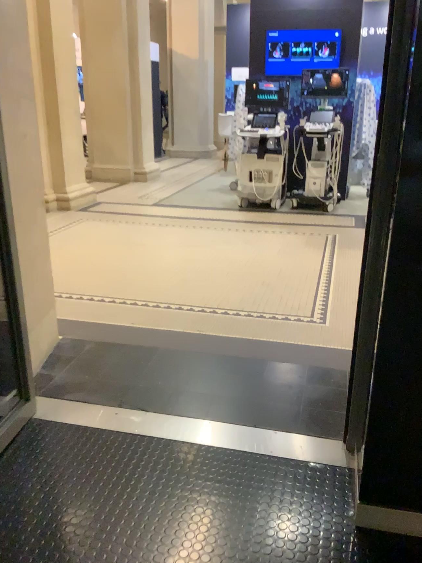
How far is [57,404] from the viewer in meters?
2.33

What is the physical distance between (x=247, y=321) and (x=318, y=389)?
870 millimetres

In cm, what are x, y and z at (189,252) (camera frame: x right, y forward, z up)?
(-20, 473, 26)

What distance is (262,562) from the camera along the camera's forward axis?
157 centimetres

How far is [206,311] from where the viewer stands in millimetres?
3411

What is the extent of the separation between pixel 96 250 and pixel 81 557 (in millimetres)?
3465

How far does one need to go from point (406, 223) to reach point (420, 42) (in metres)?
0.43

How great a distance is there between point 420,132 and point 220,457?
1.36 metres

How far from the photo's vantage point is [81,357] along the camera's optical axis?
2.80 m

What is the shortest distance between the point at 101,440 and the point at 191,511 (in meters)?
0.53

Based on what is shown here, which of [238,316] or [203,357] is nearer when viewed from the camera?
[203,357]

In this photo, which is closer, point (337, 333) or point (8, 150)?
point (8, 150)

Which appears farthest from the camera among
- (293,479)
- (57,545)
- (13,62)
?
(13,62)

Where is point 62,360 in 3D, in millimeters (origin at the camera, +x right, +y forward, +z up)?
(-785, 2759, -414)

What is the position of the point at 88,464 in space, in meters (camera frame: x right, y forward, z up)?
(-0.46, 1.98, -0.70)

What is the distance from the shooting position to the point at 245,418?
2.26 m

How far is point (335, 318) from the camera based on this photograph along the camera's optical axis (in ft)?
10.8

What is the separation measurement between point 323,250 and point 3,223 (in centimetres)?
326

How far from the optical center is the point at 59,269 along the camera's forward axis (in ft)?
14.0

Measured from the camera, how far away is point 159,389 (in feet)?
8.18

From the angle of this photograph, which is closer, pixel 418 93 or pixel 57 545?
pixel 418 93

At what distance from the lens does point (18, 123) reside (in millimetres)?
2422

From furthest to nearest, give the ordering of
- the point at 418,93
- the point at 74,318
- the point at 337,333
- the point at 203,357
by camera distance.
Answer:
1. the point at 74,318
2. the point at 337,333
3. the point at 203,357
4. the point at 418,93
